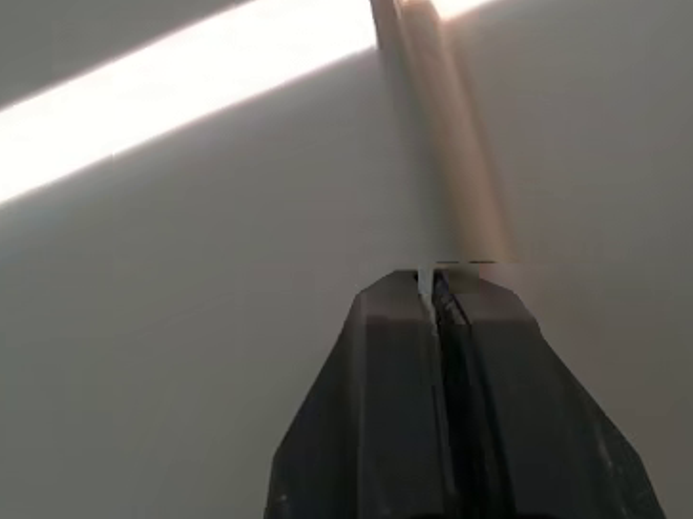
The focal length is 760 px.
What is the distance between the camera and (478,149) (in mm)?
121

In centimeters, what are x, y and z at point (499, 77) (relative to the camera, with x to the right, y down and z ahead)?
(2.5, -3.1, 12.6)

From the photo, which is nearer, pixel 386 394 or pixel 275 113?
pixel 386 394

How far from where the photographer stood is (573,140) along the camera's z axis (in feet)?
0.38

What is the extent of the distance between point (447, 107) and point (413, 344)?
6.1cm

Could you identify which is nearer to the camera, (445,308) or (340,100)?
(445,308)

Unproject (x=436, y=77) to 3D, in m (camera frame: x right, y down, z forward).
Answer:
(0.015, -0.031, 0.129)

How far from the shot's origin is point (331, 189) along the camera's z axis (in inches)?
5.01

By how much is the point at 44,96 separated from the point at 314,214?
0.08m

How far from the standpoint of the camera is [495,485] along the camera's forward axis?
0.07m

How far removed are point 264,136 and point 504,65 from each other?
0.04 meters

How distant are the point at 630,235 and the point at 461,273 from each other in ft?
0.10

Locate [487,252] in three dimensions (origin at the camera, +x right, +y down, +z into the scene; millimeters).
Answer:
(21, -1, 114)

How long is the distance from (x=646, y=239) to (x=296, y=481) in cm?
6.6

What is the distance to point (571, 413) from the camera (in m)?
0.07

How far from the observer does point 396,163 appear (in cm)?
12.5

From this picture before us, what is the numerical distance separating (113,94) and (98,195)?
0.083 ft

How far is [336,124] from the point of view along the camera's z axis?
0.435 feet

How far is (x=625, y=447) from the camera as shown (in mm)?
68

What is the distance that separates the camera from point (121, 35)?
16.5 centimetres
